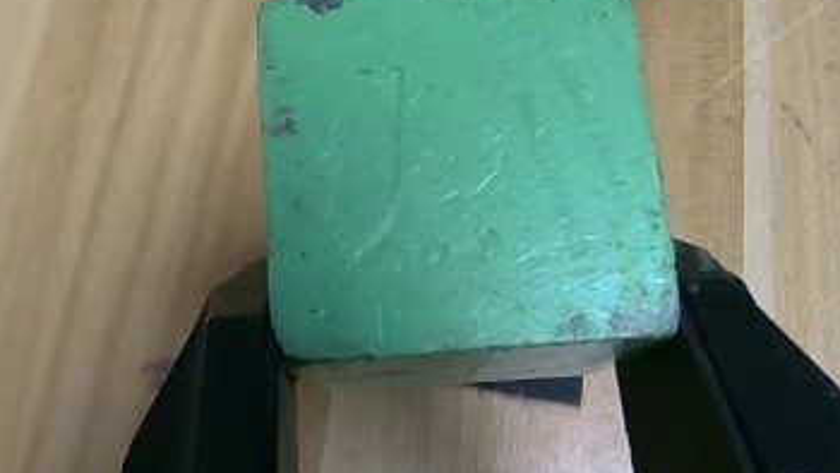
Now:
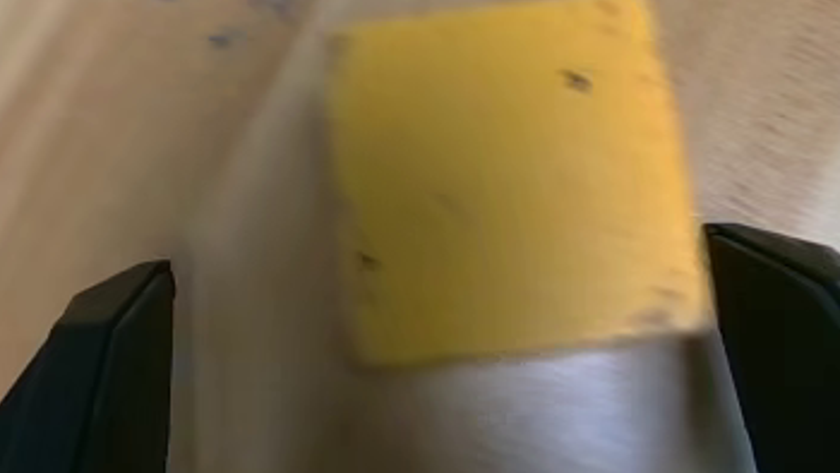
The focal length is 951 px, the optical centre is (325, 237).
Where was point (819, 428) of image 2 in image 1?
on the gripper
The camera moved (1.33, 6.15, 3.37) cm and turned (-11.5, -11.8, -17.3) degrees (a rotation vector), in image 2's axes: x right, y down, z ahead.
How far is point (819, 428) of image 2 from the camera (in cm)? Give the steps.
In image 1: it moves with the camera, so can't triangulate
Depth by eye ≈ 9.4 cm
